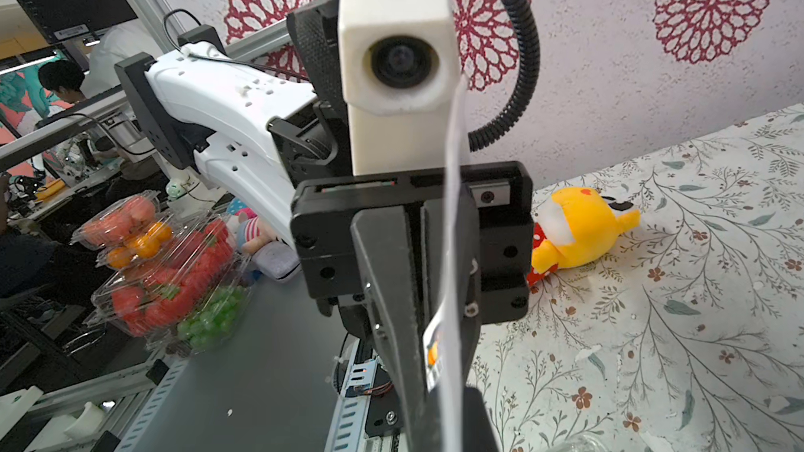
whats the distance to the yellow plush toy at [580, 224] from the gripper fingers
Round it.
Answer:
Looks like 39 cm.
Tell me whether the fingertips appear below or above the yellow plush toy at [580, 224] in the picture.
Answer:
In the picture, the fingertips are below the yellow plush toy at [580, 224].
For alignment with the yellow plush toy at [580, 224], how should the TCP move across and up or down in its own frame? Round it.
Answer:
Move 14 cm right and 15 cm down.
